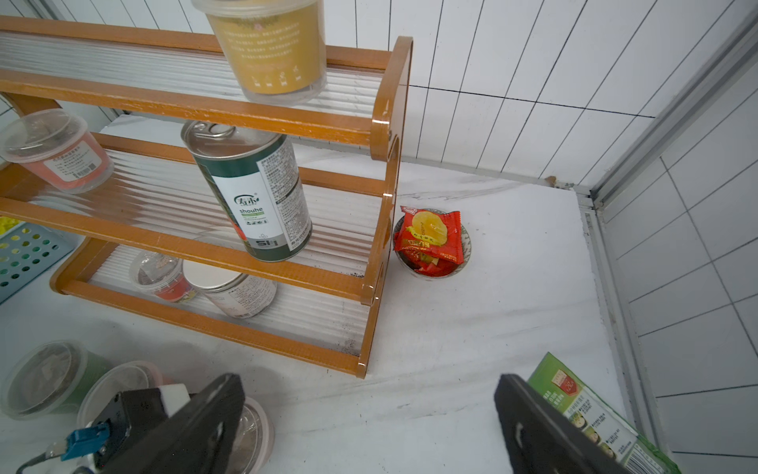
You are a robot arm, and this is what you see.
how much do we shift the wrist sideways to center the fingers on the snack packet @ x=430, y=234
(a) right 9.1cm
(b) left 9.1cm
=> a
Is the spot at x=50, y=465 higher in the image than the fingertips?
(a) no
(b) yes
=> a
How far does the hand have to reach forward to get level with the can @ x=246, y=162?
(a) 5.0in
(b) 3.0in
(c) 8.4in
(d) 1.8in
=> a
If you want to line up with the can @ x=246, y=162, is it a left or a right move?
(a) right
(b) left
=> b
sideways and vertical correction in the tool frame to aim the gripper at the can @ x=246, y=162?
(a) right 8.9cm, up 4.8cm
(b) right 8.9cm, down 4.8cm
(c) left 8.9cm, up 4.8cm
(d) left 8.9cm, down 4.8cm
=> c
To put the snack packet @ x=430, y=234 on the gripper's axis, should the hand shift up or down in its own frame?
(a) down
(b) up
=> a
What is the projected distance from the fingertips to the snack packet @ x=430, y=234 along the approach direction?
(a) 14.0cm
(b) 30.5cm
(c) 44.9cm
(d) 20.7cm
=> b
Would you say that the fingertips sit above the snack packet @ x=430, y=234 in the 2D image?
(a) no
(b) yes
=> a
